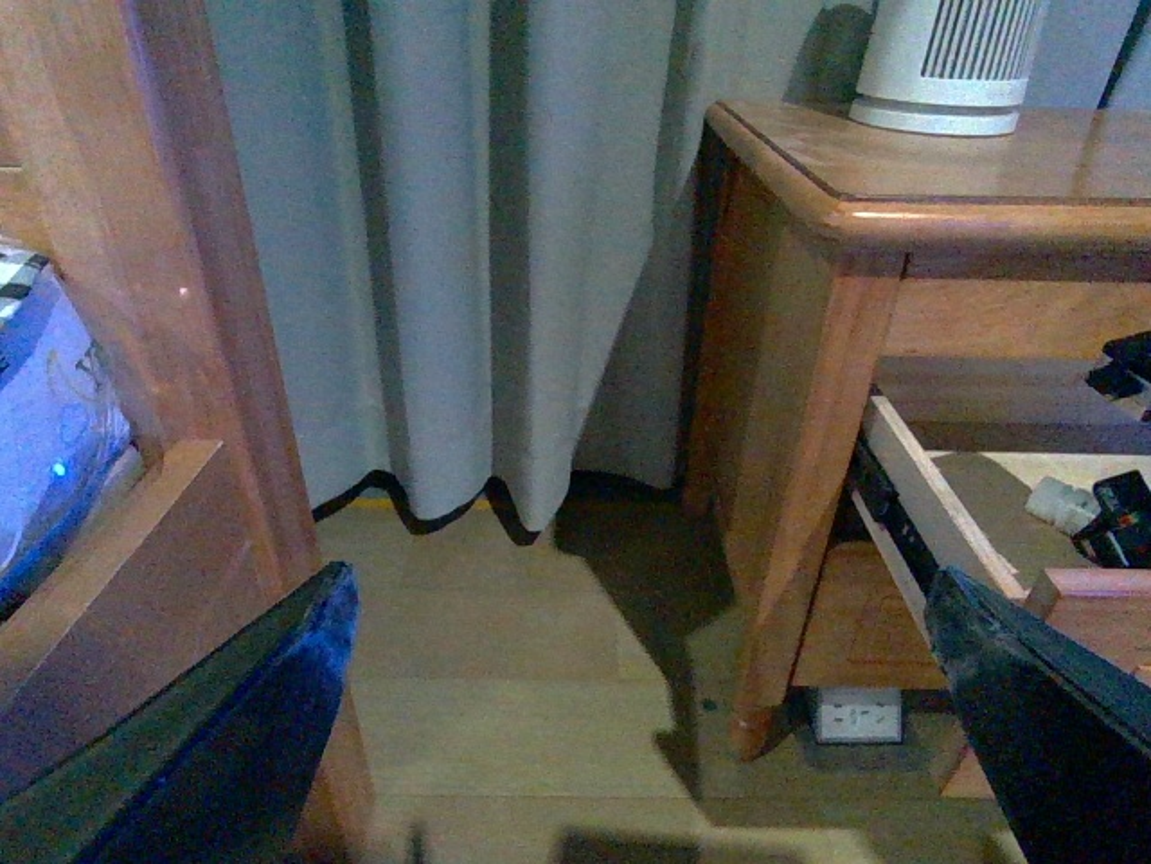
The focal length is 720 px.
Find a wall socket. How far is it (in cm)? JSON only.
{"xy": [858, 715], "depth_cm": 65.0}
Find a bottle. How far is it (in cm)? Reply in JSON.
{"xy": [1061, 510], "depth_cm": 39.5}
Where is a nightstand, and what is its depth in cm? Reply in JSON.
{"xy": [864, 200], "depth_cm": 37.4}
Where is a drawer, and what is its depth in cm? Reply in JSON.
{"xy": [936, 522], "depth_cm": 34.5}
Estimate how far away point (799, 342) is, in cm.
45.6
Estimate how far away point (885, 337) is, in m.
0.415
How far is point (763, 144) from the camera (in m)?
0.495
